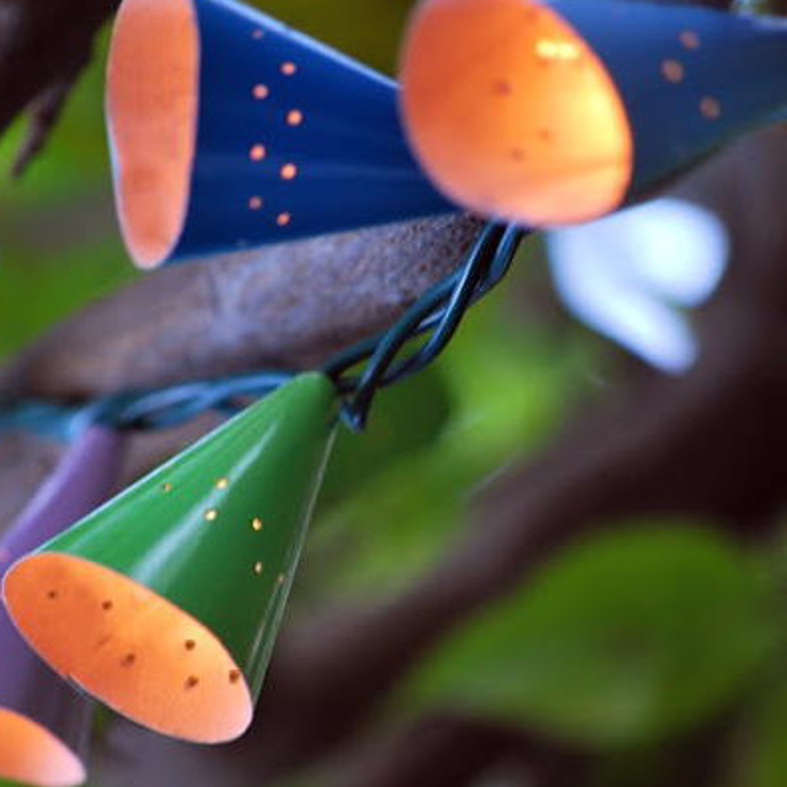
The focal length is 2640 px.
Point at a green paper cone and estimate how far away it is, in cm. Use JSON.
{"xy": [186, 572], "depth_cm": 50.9}
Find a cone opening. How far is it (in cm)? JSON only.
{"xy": [513, 106], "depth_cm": 48.7}
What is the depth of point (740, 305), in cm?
105.1
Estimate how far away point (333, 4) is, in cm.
74.3
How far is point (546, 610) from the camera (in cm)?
90.3
